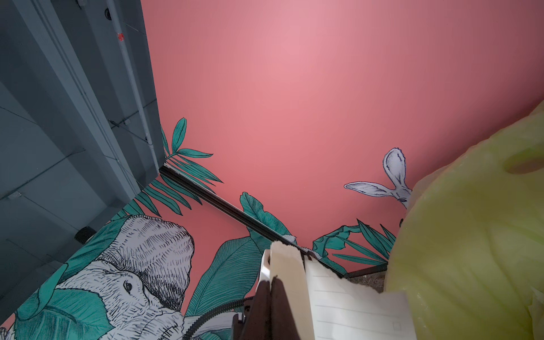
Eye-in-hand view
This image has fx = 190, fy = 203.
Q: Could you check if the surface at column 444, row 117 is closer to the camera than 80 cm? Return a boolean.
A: true
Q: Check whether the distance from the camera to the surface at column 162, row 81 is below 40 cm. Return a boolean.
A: false
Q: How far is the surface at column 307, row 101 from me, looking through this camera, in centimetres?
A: 41.9
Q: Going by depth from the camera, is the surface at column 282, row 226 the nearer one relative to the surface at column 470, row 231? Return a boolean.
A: false
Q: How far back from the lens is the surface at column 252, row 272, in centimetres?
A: 77.8
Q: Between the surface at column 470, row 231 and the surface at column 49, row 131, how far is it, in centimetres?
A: 315.3
